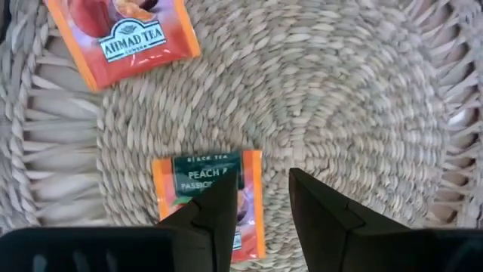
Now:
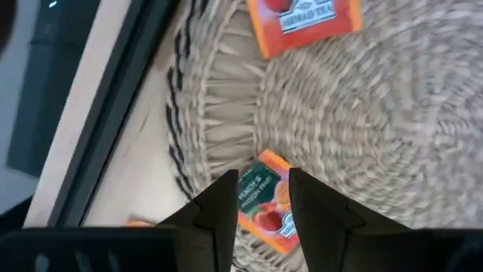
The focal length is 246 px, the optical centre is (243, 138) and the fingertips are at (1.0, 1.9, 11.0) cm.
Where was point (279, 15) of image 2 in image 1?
[99, 41]
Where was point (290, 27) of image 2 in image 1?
[115, 54]
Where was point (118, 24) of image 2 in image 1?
out of view
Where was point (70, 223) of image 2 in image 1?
out of view
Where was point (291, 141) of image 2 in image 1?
[148, 185]
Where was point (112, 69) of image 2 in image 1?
out of view
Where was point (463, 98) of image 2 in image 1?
[324, 118]
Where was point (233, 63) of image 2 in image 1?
[56, 99]
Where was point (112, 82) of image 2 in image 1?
out of view
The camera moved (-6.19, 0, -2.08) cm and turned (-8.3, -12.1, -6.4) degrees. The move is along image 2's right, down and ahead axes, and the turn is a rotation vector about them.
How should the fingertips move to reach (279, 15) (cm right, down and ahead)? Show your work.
Same point in image 1: (99, 41)
Lens distortion: small
Corrected for the turn = (99, 41) rotated by (8.3, 12.1, 6.4) degrees = (167, -4)
Parallax in x = 167 - 279 = -112 px
Pixels from centre = 167 - 243 = -76 px
Depth = (focal length * move right - pixels from centre * move ahead) / parallax = (246 * (-6.19) - (-76) * (-2.08)) / (-112) = (-1522.74 - 158.08) / (-112) = -1680.82 / (-112) = 15.0 cm
Right of the camera = (x - centre x) * depth / focal length = (279 - 243) * 15.0 / 246 = 2.2 cm
Down from the camera = (y - centre y) * depth / focal length = (15 - 138) * 15.0 / 246 = -7.5 cm
Offset = (right, down, depth) - fingertips = (2.2, -7.5, 15.0) - (1.0, 1.9, 11.0) = (1.2, -9.4, 4.0) cm
Between the fingers? no
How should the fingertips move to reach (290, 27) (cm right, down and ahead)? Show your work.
Same point in image 1: (115, 54)
Lens distortion: small
Corrected for the turn = (115, 54) rotated by (8.3, 12.1, 6.4) degrees = (181, 9)
Parallax in x = 181 - 290 = -109 px
Pixels from centre = 181 - 243 = -62 px
Depth = (focal length * move right - pixels from centre * move ahead) / parallax = (246 * (-6.19) - (-62) * (-2.08)) / (-109) = (-1522.74 - 128.96) / (-109) = -1651.7 / (-109) = 15.2 cm
Right of the camera = (x - centre x) * depth / focal length = (290 - 243) * 15.2 / 246 = 2.9 cm
Down from the camera = (y - centre y) * depth / focal length = (27 - 138) * 15.2 / 246 = -6.9 cm
Offset = (right, down, depth) - fingertips = (2.9, -6.9, 15.2) - (1.0, 1.9, 11.0) = (1.9, -8.8, 4.2) cm
Between the fingers? no
